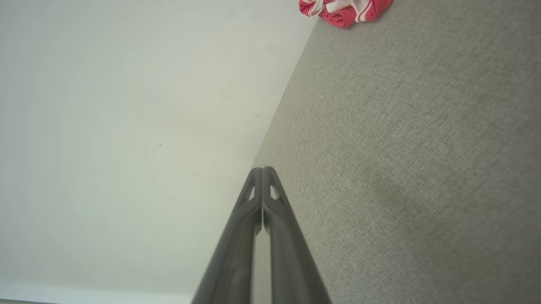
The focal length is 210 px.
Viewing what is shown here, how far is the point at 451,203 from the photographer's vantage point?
118 millimetres

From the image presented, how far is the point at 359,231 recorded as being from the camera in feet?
0.557

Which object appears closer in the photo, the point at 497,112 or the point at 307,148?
the point at 497,112

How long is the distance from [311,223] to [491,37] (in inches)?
7.90

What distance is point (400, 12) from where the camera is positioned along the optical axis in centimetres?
19.1

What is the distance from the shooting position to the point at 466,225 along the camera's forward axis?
109mm

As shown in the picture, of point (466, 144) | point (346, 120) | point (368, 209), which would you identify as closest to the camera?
point (466, 144)

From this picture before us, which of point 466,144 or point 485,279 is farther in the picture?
point 466,144

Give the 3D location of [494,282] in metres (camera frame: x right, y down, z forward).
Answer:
(0.107, 0.055, 0.093)

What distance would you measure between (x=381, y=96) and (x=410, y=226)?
0.382 feet

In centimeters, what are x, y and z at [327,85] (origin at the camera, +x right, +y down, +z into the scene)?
(7.6, -11.2, 28.1)

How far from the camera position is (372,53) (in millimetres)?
213

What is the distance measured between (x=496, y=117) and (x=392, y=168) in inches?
2.56

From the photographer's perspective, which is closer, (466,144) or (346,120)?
(466,144)

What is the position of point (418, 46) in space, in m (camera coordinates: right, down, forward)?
(0.119, -0.099, 0.163)

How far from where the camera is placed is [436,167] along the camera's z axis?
0.130 metres

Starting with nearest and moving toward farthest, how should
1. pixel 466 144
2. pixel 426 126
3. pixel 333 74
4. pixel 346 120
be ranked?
pixel 466 144
pixel 426 126
pixel 346 120
pixel 333 74

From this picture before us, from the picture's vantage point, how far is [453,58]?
0.447 feet

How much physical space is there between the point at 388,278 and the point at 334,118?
6.71 inches

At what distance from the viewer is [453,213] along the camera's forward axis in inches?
4.54

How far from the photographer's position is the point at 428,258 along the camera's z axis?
0.396 feet

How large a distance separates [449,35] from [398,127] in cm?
7.1

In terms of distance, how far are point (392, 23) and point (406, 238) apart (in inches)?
7.95
